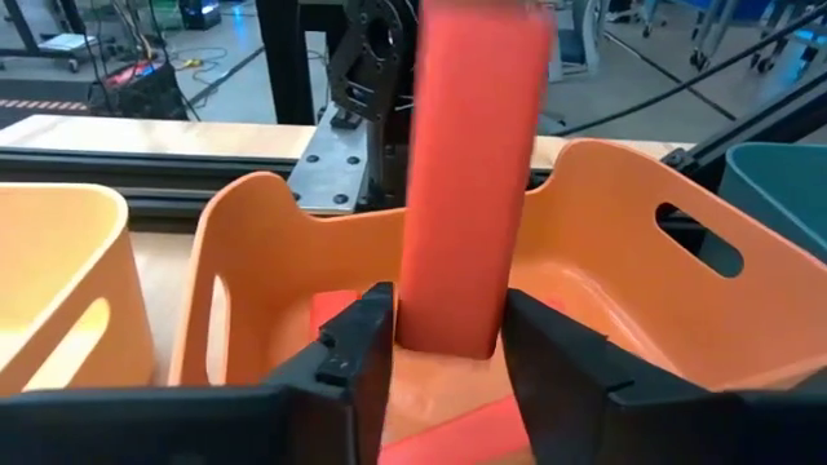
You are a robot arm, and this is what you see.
**In this image, is the orange tray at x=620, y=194 less than 10 centimetres from the tips of the fingers?**
No.

**alignment move for the red block?**
Shift 0.1 centimetres right and 3.9 centimetres up.

